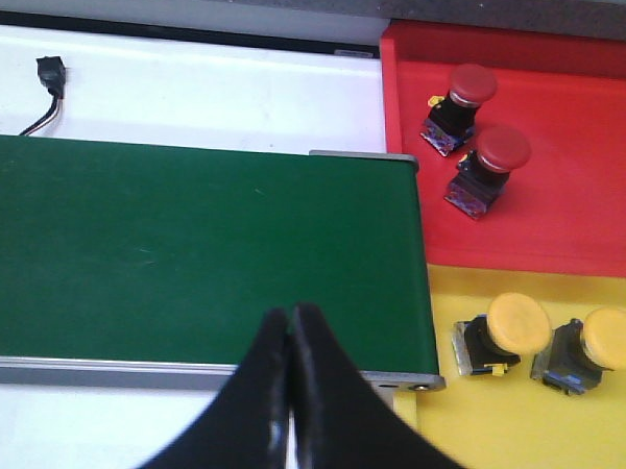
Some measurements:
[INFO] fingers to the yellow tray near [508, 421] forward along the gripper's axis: 0.175 m
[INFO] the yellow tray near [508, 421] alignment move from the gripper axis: right 0.141 m; down 0.183 m
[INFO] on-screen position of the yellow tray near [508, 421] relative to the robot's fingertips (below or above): below
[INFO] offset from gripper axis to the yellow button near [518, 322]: right 0.129 m; down 0.098 m
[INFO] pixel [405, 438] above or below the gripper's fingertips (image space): below
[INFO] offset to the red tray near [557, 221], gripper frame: right 0.215 m; down 0.089 m; forward 0.296 m
